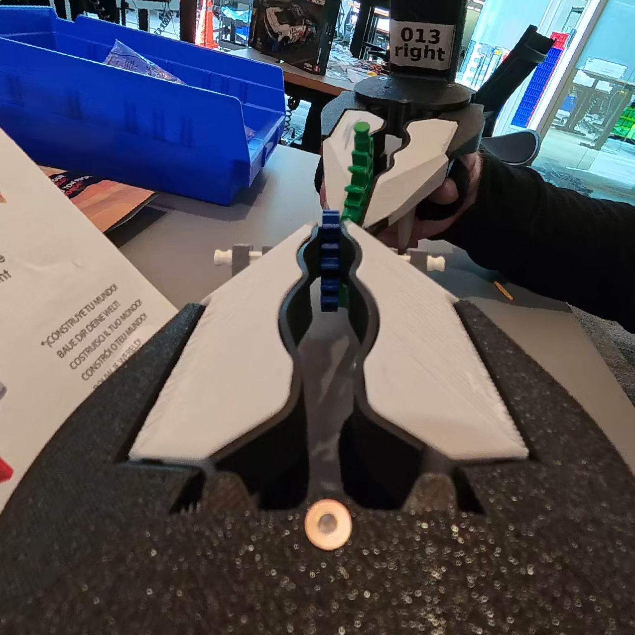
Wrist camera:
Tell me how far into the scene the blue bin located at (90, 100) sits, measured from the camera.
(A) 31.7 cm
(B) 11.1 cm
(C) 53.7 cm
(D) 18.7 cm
(A)
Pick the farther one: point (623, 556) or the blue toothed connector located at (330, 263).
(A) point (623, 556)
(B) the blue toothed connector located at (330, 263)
(B)
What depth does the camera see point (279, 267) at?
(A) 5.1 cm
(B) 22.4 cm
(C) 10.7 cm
(C)
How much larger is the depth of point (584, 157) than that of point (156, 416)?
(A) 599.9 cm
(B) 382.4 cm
(B)
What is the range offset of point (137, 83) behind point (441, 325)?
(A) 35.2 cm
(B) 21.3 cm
(B)
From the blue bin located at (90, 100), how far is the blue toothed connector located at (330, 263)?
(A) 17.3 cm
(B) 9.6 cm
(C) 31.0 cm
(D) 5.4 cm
(C)
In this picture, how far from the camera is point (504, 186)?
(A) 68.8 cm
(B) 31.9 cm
(B)
